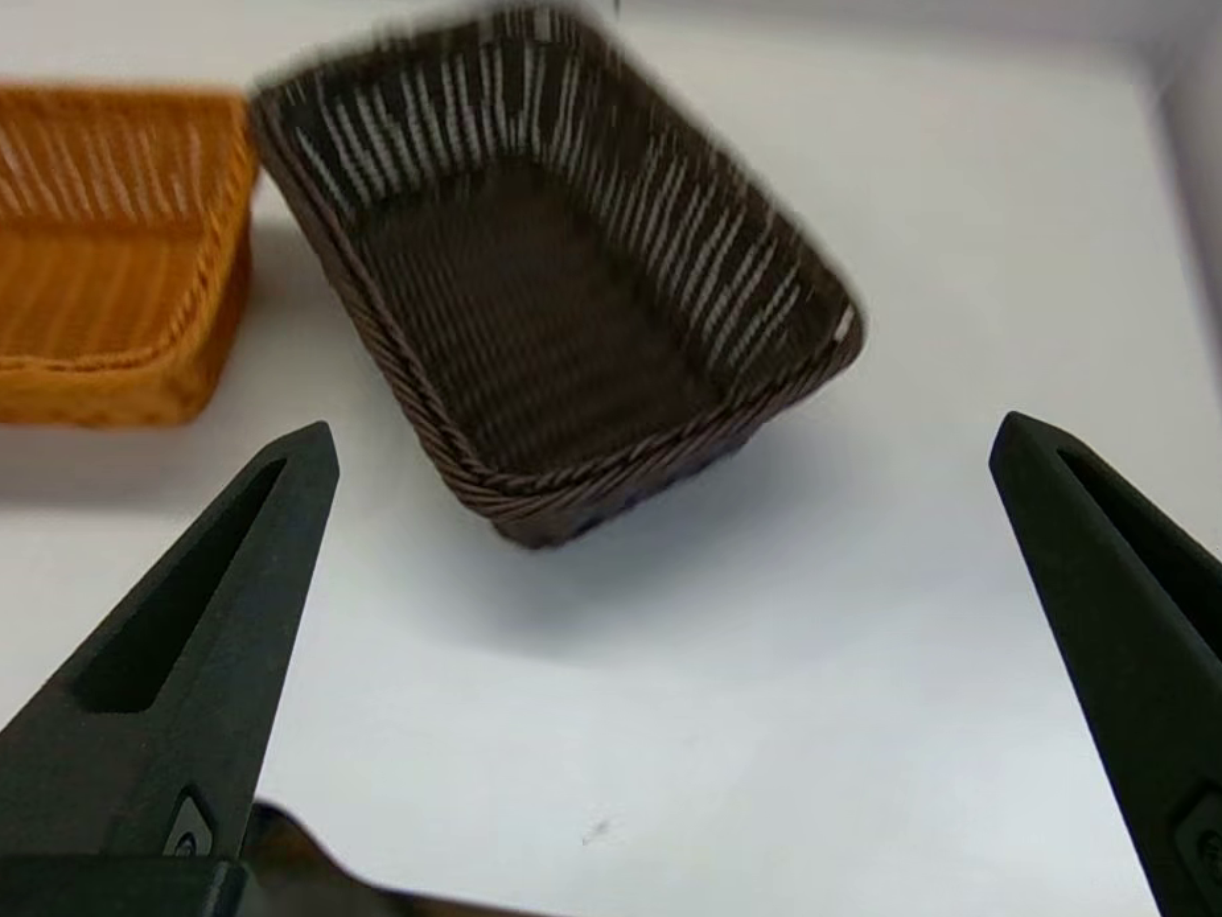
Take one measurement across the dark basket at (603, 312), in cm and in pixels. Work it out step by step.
Real span ~ 23.0 cm
Opposite edges: (365, 344), (715, 145)
Apparent span = sqrt((715 - 365)**2 + (344 - 145)**2) = 403 px
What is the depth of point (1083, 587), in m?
0.101
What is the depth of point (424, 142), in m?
0.581
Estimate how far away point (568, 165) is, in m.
0.592
